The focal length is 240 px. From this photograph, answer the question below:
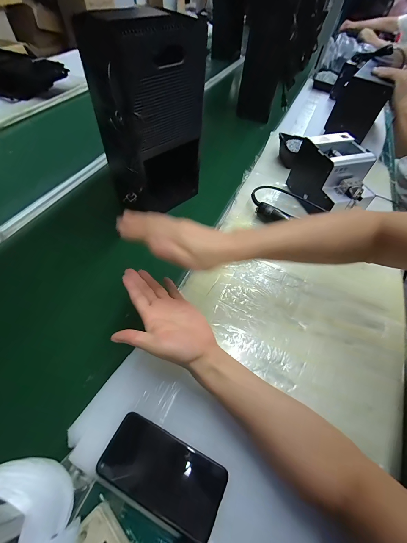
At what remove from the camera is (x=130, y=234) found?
325mm

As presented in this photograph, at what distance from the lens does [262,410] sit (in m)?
0.307

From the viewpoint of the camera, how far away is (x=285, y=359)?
16.36 inches

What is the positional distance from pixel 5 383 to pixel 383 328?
85.0 centimetres

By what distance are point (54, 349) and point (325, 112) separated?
55.51 inches

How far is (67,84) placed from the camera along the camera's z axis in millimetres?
1087

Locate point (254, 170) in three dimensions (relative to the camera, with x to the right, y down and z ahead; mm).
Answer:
(160, -315, 755)

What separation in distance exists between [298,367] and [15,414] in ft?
2.084

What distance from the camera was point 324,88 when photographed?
120.5 cm

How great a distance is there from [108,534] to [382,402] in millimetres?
412

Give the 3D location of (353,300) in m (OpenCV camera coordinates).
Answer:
(0.307, 0.060, 0.496)

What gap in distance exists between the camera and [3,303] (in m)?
0.662

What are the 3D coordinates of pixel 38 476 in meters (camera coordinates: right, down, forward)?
(-0.142, 0.176, 0.208)

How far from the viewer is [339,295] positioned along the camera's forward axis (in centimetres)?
50.0

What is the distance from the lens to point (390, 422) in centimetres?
37.0

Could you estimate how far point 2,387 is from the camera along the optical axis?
1.901 ft

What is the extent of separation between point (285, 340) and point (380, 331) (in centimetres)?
18.9

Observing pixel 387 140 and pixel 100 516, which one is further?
pixel 387 140

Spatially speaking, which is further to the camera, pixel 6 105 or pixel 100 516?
pixel 6 105

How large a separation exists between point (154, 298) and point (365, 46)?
1.872 m

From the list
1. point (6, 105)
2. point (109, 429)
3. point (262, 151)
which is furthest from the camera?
point (6, 105)

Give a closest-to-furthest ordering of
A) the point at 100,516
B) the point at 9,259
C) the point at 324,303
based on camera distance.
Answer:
the point at 100,516 → the point at 324,303 → the point at 9,259
